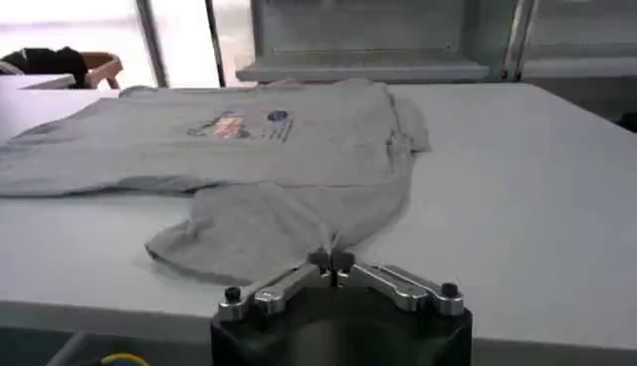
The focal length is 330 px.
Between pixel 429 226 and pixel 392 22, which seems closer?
pixel 429 226

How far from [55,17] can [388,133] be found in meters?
2.352

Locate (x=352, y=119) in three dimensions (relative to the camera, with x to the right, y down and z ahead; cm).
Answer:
(4.5, -10.3, 49.0)

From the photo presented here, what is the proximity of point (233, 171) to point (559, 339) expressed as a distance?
0.306 meters

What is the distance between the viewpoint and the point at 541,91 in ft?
1.980

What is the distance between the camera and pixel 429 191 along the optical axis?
0.308m

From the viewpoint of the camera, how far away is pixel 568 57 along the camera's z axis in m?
1.220

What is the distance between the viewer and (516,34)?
3.208 feet

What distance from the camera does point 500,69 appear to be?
41.58 inches

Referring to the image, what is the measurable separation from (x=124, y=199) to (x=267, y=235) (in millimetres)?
165

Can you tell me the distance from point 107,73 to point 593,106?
225.5cm

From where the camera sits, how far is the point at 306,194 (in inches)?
12.14

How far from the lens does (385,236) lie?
0.833ft

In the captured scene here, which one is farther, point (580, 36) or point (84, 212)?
point (580, 36)

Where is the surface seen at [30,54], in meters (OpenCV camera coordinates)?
(-1.490, -0.688, 1.667)

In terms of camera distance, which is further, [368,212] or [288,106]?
[288,106]

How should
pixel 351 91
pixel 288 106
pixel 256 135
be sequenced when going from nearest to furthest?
pixel 256 135 < pixel 288 106 < pixel 351 91

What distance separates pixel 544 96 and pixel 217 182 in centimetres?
57.0

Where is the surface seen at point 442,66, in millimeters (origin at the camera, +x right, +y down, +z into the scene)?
(430, -441, 1177)

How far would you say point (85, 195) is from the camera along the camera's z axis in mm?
333

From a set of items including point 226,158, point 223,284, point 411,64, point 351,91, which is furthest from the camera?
point 411,64

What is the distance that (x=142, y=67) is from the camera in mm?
1940

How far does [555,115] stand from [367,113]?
0.274 meters
